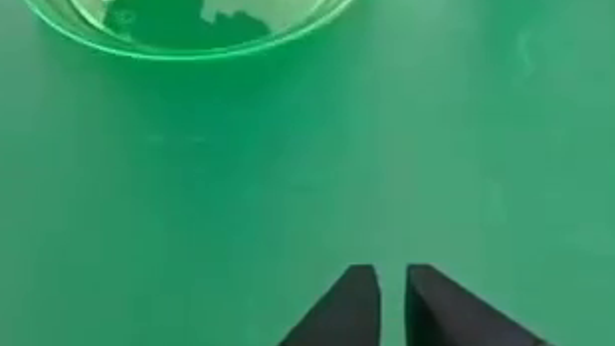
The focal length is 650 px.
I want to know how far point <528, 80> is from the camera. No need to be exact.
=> 241 millimetres
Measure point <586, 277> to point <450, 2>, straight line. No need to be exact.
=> 127 millimetres
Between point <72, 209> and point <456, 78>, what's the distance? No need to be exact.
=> 145 millimetres
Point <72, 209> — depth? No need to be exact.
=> 217 millimetres
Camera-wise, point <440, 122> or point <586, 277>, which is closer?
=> point <586, 277>
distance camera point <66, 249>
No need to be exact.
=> 208 millimetres
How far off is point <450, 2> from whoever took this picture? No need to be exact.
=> 266 millimetres
